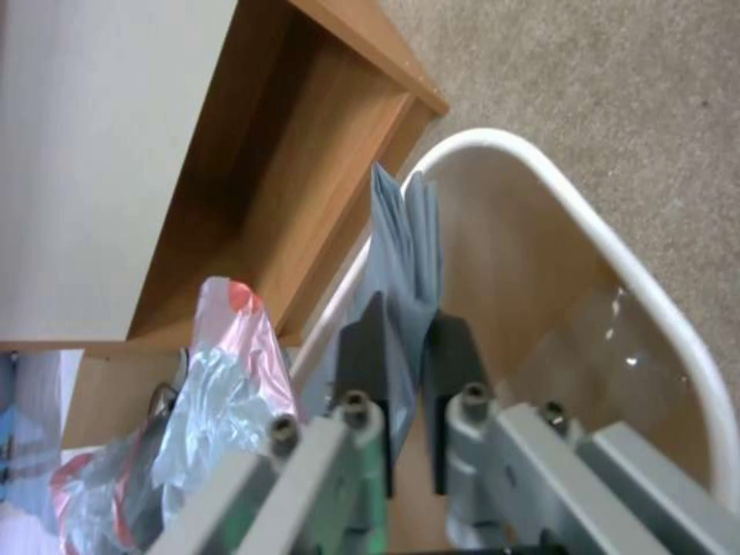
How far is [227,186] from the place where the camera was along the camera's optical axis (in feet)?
2.46

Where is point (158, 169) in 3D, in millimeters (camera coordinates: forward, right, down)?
(374, -212, -84)

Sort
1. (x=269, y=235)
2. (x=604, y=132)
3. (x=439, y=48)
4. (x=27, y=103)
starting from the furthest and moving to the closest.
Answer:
(x=269, y=235) > (x=439, y=48) > (x=604, y=132) > (x=27, y=103)

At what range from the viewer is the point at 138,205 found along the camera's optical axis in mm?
387

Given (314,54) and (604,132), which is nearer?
(604,132)

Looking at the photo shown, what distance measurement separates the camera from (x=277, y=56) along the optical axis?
2.157 feet

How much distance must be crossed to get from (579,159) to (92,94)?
446mm

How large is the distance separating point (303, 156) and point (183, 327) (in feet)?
0.85

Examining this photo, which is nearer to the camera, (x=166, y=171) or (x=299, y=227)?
(x=166, y=171)

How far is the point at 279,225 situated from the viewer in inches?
24.42

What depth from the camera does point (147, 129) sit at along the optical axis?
1.131ft

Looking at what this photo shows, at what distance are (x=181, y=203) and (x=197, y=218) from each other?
0.112 feet

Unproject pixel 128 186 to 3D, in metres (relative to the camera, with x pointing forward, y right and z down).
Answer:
(0.369, -0.239, -0.070)

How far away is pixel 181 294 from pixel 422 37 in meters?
0.45

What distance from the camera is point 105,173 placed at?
1.151ft

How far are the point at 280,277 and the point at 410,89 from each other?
304 mm

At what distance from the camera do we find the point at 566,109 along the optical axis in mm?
388

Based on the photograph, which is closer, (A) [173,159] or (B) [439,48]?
(A) [173,159]

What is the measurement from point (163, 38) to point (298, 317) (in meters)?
0.41

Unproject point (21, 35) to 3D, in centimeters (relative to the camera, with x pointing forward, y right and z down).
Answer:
(26.2, -24.4, -12.9)

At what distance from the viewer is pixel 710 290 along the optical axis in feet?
0.99

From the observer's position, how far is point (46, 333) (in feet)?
1.38

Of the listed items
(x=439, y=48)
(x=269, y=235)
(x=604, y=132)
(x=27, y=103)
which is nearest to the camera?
(x=27, y=103)
